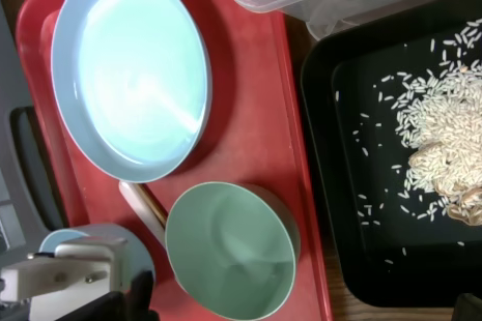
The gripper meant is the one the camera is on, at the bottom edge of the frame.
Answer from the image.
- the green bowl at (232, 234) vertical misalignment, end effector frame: down 4.0 in
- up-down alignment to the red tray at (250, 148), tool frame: down 0.8 in
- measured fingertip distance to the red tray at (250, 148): 8.3 in
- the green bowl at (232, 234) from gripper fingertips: 8.9 in
